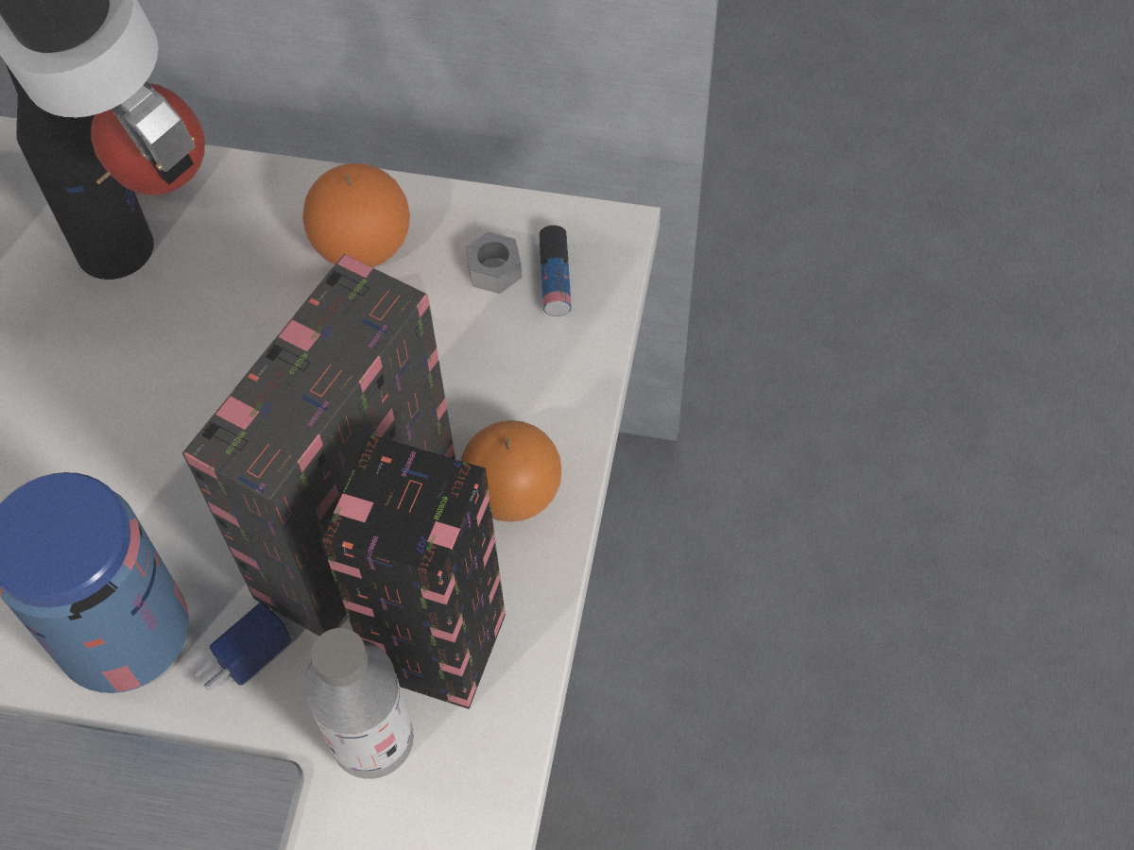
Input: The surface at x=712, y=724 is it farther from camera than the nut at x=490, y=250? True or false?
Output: True.
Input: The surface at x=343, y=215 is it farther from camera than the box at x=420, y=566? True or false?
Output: True.
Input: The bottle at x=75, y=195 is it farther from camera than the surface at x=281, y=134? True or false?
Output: False.
